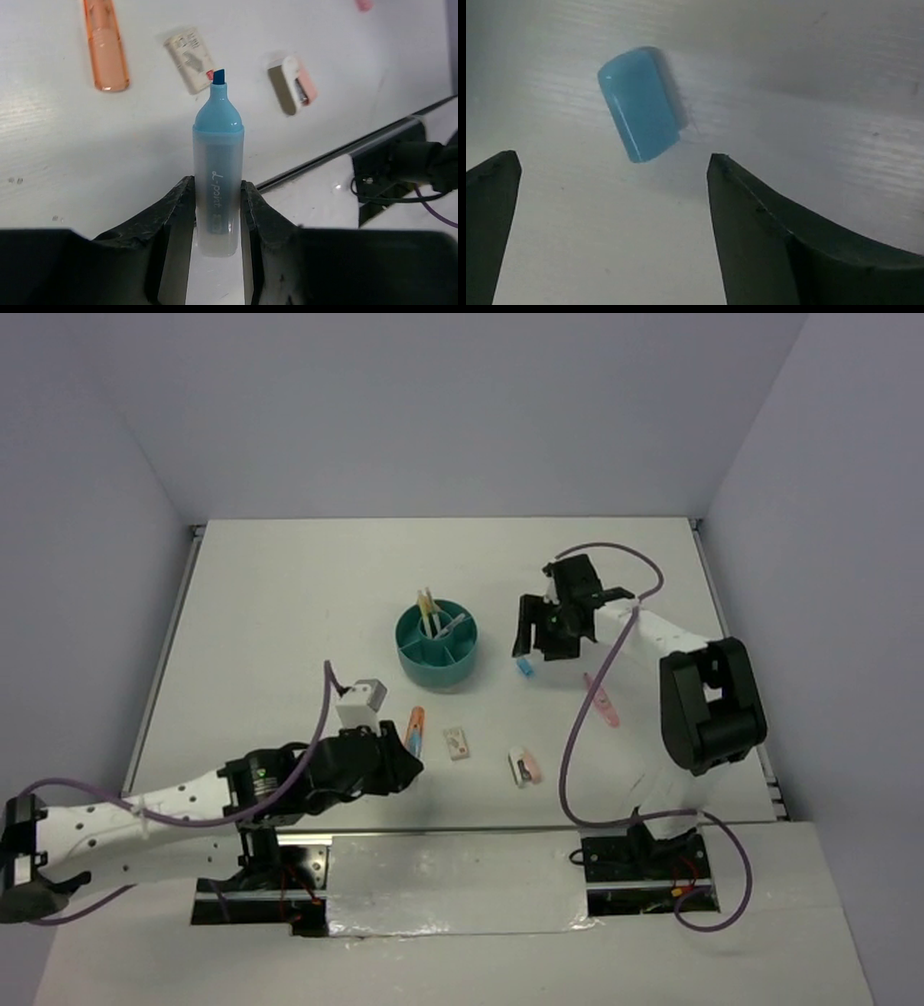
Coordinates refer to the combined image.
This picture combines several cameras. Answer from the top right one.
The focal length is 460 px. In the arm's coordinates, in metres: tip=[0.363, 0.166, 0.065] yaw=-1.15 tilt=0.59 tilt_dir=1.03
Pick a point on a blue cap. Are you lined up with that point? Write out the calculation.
Blue cap: pixel (640, 104)
Going straight down, the gripper lands at: (641, 127)
Error right in the picture ≈ -0.002 m
Error up in the picture ≈ 0.008 m
Picture right, in the arm's axes = (cos(yaw), sin(yaw)) = (cos(-1.15), sin(-1.15)) = (0.408, -0.913)
Picture up, in the arm's axes = (-sin(yaw), cos(yaw)) = (0.913, 0.408)
Move = error right · picture right + error up · picture up = -0.002 · (0.408, -0.913) + 0.008 · (0.913, 0.408) = (0.006, 0.005) m
Goal = tip + move = (0.363, 0.166) + (0.006, 0.005) = (0.369, 0.171) m
Distance to move = √(0.006² + 0.005²) = 0.008 m
Lined up (within 0.02 m)? 0.008 < 0.02, so yes
